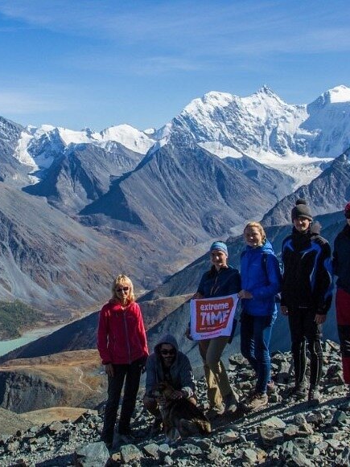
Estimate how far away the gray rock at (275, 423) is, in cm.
797.7
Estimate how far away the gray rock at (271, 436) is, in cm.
764.8
